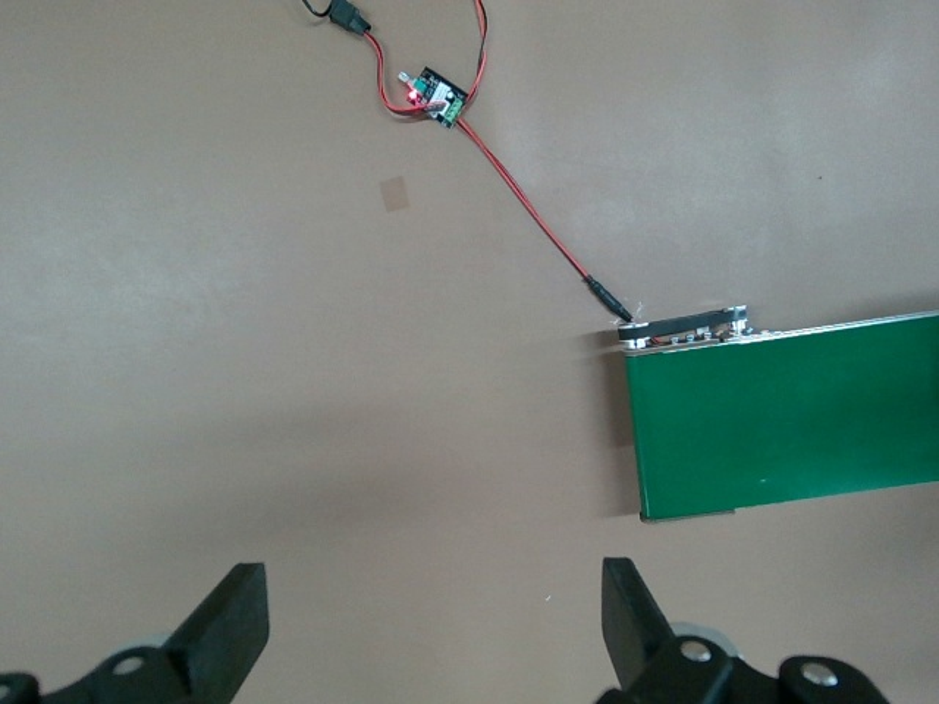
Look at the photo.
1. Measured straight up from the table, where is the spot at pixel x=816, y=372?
It's 7.1 cm up.
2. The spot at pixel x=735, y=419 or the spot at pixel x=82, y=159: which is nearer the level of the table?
It's the spot at pixel x=82, y=159.
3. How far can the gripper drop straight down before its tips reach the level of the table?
I'd estimate 40.2 cm.
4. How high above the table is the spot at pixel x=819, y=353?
It's 7.1 cm up.
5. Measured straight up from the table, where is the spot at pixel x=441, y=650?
Its height is 0.0 cm.
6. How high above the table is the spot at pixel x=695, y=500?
It's 7.1 cm up.
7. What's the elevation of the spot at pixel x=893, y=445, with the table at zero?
It's 7.3 cm up.
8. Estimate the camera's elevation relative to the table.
The camera is at 55.6 cm.
